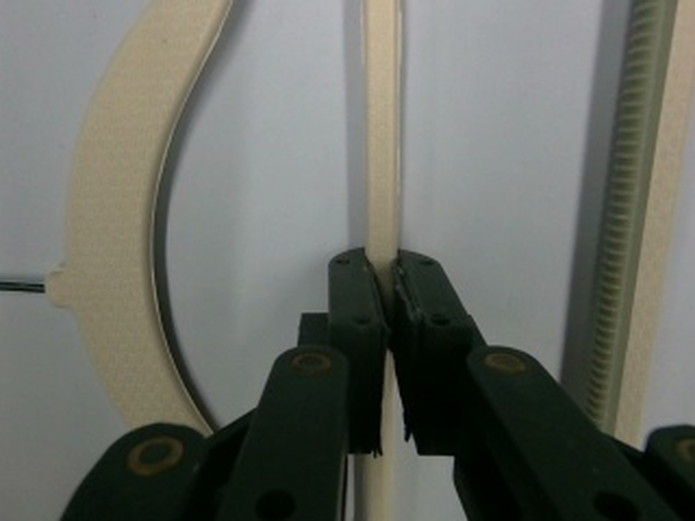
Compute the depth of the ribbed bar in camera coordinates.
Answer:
0.083 m.
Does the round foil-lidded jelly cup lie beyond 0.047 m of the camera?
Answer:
I'd need a view that shows the round foil-lidded jelly cup, and this one doesn't.
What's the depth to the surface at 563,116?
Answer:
It's roughly 0.098 m from the lens.
